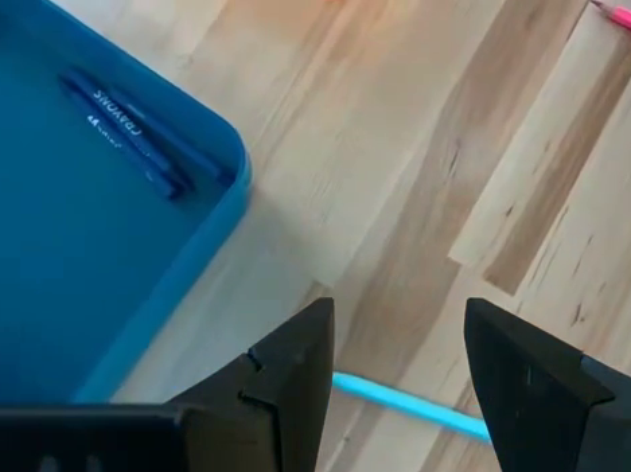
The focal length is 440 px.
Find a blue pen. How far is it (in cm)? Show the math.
Location: (166, 187)
Opposite edges: (59, 83), (175, 195)
Span in pixels = √((175 − 59)² + (195 − 83)²) = 161 px
Actual span ≈ 8.7 cm
Depth = focal length × actual span / span in pixels = 440 × 8.7 / 161 = 23.8 cm
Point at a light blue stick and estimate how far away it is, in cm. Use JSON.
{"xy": [374, 393], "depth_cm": 23.1}
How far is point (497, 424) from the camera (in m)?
0.09
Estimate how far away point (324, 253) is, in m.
0.24
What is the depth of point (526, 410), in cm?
7.6
